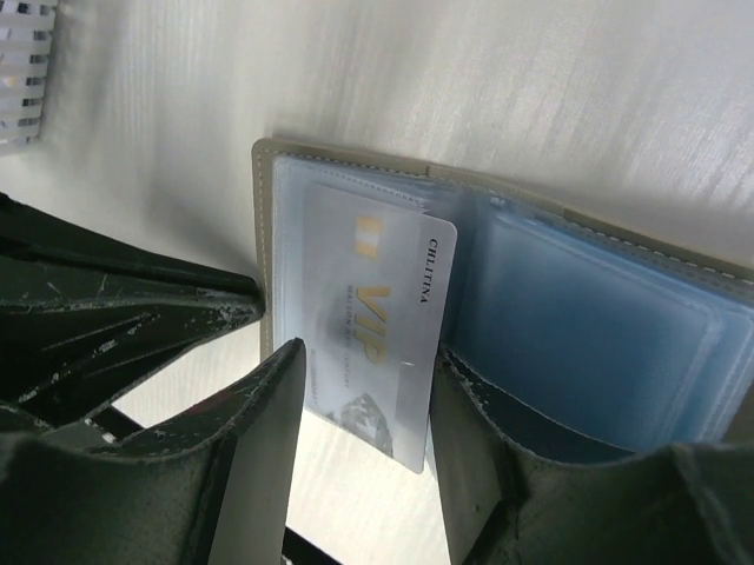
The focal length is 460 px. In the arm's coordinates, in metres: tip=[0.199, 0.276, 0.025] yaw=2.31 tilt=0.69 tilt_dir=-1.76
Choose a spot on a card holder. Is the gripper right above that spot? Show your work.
Card holder: at (606, 336)
Going straight down, the gripper lands at: (365, 349)
Error right in the picture ≈ 0.067 m
Error up in the picture ≈ 0.021 m
Picture right, in the arm's axes = (cos(yaw), sin(yaw)) = (cos(2.31), sin(2.31)) = (-0.674, 0.739)
Picture up, in the arm's axes = (-sin(yaw), cos(yaw)) = (-0.739, -0.674)
Move = error right × picture right + error up × picture up = 0.067 × (-0.674, 0.739) + 0.021 × (-0.739, -0.674) = (-0.061, 0.035) m
Goal = tip + move = (0.199, 0.276) + (-0.061, 0.035) = (0.138, 0.311) m
Length of the move = √((-0.061)² + 0.035²) = 0.070 m
Lined up (within 0.02 m)? 0.070 ≥ 0.02, so no
